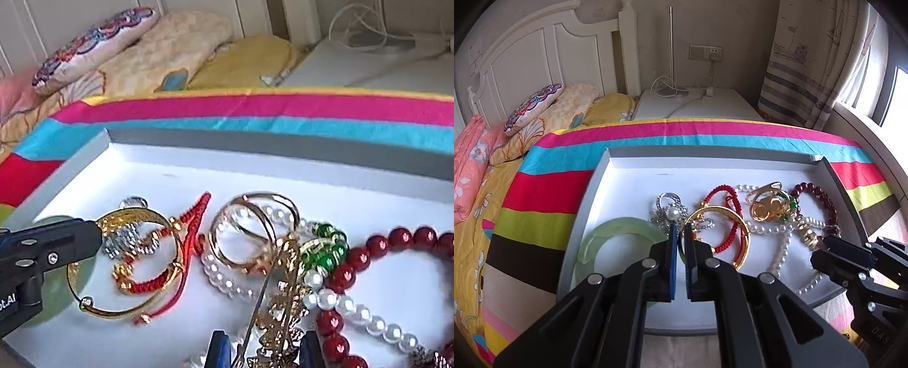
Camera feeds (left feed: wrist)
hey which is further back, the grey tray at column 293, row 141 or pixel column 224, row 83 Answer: pixel column 224, row 83
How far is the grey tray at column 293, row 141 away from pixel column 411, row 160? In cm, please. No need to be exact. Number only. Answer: 7
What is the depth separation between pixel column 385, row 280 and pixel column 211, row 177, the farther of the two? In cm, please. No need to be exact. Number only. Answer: 10
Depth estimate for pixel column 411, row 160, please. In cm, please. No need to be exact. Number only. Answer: 19
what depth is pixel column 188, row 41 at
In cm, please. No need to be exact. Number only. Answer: 93
